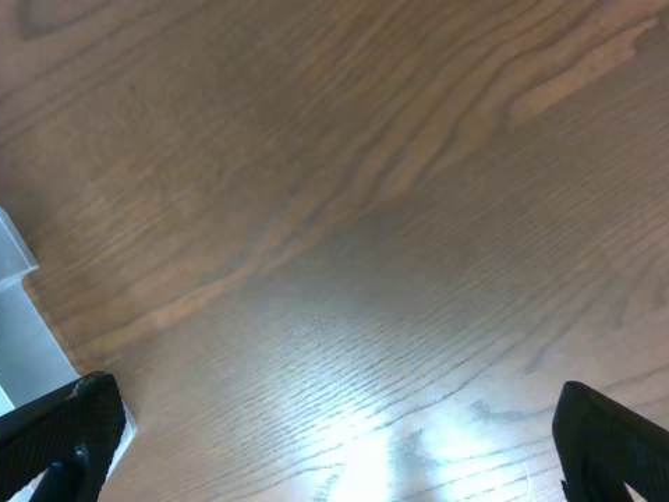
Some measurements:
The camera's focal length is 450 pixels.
What's the depth of pixel (318, 186) in this frame?

~35.0 cm.

Hey, which is nearer the camera, pixel (370, 130) or pixel (16, 419)?

Pixel (16, 419).

how far is pixel (324, 120) from pixel (130, 417) in real life

~30.2 cm.

